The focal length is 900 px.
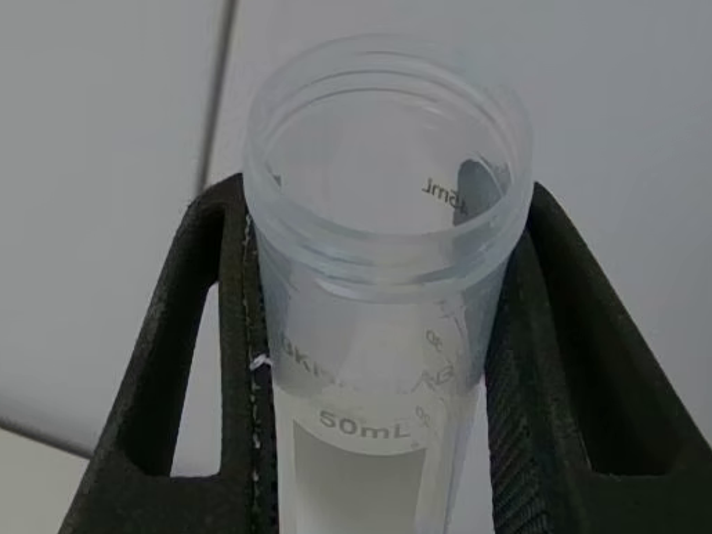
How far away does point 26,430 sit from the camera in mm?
509

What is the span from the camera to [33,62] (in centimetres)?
35.2

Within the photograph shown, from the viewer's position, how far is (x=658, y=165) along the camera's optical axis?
329 millimetres

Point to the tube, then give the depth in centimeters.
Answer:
[372,394], 14.7 centimeters

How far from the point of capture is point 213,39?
0.33 m

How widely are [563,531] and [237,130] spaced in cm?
27.5

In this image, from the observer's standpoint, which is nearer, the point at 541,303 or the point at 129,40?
the point at 541,303

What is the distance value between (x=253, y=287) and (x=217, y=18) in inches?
8.30

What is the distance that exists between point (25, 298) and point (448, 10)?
0.849 ft

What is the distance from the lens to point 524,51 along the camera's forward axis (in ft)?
1.02

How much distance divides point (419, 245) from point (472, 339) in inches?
0.91

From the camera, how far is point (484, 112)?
5.90 inches

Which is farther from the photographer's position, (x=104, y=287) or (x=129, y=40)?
(x=104, y=287)

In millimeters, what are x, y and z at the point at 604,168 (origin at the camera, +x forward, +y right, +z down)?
(334, 90, -36)

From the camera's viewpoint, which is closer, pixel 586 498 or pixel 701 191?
pixel 586 498

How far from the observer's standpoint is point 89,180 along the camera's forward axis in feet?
1.26

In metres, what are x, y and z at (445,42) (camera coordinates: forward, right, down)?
(0.314, 0.031, -0.078)

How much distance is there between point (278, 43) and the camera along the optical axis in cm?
32.6
